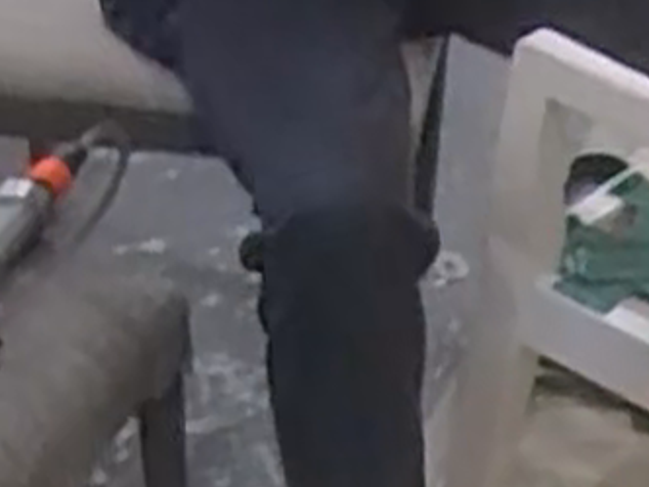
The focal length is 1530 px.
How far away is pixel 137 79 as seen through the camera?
1.281m

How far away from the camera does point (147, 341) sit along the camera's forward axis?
3.359 ft

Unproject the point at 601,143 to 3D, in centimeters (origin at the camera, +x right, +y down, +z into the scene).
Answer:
(33.3, -12.1, 182.0)

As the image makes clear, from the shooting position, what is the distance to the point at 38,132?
1331 mm

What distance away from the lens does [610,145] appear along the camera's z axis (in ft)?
6.059

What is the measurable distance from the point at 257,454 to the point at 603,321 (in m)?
0.622

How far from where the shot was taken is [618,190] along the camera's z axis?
3.924 ft

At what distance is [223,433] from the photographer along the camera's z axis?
1.617m

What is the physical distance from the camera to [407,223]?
1081mm

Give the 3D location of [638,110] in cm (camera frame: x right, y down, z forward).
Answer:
(19.9, -8.5, 95.7)

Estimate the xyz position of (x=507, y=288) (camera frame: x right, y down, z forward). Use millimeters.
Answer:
(139, 34, 1156)

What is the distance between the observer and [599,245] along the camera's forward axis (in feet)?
3.742

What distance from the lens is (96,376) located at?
1.009 metres
